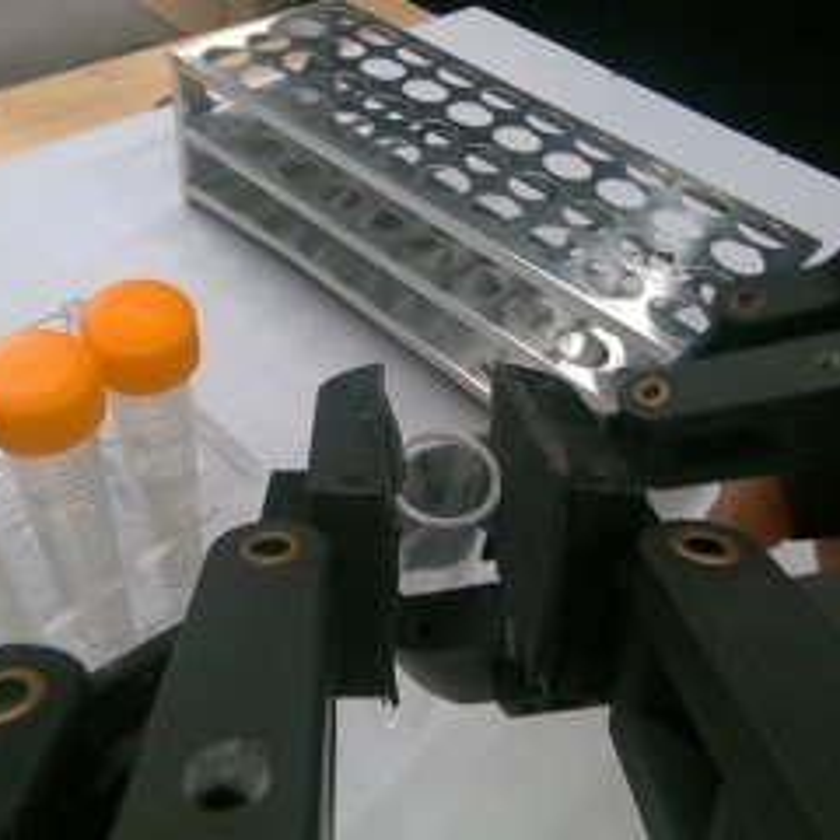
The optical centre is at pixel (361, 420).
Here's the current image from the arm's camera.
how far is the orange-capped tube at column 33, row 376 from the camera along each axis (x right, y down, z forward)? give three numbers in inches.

-2.1, -0.3, 4.9

